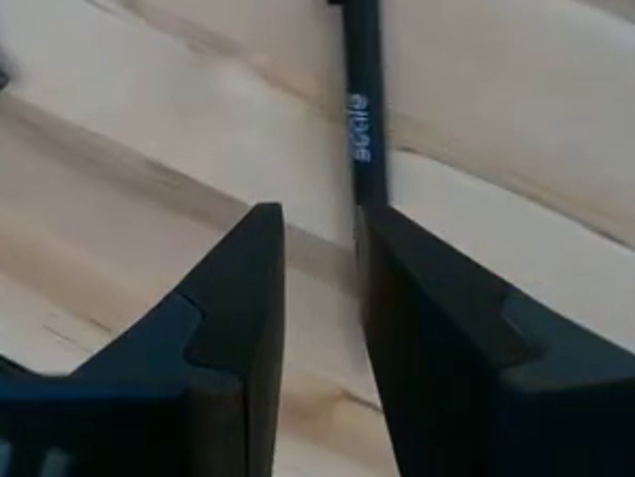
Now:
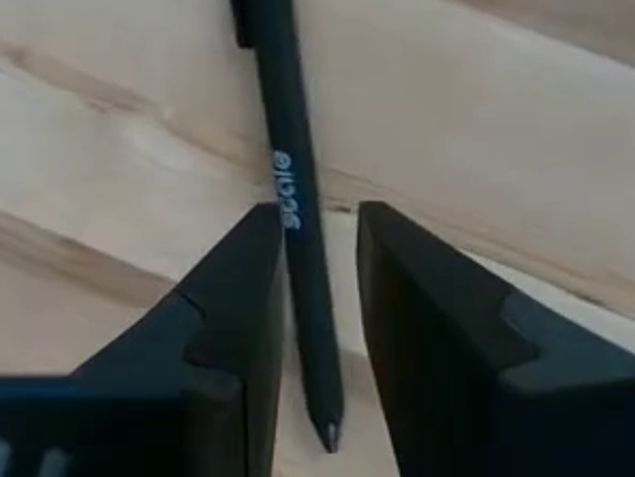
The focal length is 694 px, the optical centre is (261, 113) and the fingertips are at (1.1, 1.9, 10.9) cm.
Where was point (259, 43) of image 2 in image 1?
[346, 1]
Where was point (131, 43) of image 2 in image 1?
out of view
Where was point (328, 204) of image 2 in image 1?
[392, 143]
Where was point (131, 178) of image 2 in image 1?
[222, 114]
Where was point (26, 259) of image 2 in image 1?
[120, 181]
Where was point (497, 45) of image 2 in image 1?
[546, 13]
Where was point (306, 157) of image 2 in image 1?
[378, 100]
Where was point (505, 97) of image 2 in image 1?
[550, 58]
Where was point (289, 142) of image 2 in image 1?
[366, 86]
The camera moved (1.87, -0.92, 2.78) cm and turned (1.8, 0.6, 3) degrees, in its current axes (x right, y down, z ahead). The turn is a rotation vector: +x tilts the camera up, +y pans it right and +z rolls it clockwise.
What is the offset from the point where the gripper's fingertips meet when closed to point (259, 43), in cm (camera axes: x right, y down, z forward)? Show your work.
In image 1: (346, 1)
Lens distortion: small
With the camera's turn undone = (346, 1) rotated by (-1.8, -0.6, -3) degrees = (333, 19)
Parallax in x = 333 − 259 = 74 px
Pixels from centre = 333 − 261 = 72 px
Depth = (focal length × move right − pixels from centre × move ahead) ÷ parallax = (694 × 1.87 − 72 × 2.78) ÷ 74 = (1297.78 − 200.16) ÷ 74 = 1097.62 ÷ 74 = 14.8 cm
Right of the camera = (x − centre x) × depth ÷ focal length = (259 − 261) × 14.8 ÷ 694 = 0.0 cm
Down from the camera = (y − centre y) × depth ÷ focal length = (43 − 113) × 14.8 ÷ 694 = -1.5 cm
From the fingertips = (right, down, depth) − fingertips = (0.0, -1.5, 14.8) − (1.1, 1.9, 10.9) = (-1.1, -3.4, 3.9) cm
Between the fingers? no
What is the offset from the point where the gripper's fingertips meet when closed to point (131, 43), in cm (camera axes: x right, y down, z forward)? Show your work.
In image 1: out of view, so can't triangulate
Depth ≈ 16.2 cm
Right of the camera = (x − centre x) × depth ÷ focal length = (131 − 261) × 16.2 ÷ 694 = -3.0 cm
Down from the camera = (y − centre y) × depth ÷ focal length = (43 − 113) × 16.2 ÷ 694 = -1.6 cm
From the fingertips = (right, down, depth) − fingertips = (-3.0, -1.6, 16.2) − (1.1, 1.9, 10.9) = (-4.1, -3.5, 5.3) cm
Between the fingers? no
